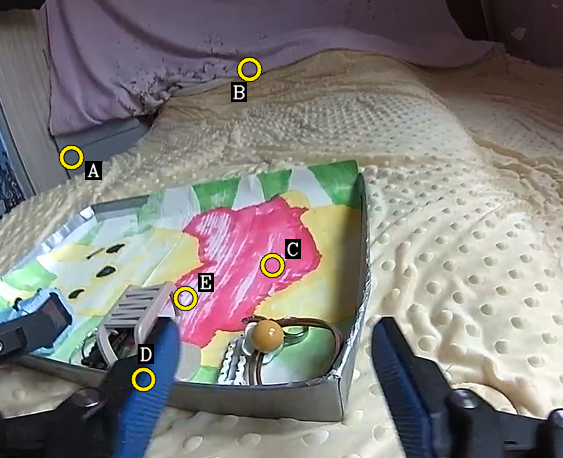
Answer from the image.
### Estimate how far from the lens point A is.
136.6 cm

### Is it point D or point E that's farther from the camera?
point E

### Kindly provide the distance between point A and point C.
141.3 cm

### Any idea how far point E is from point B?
109.2 cm

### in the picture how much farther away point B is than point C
89.0 cm

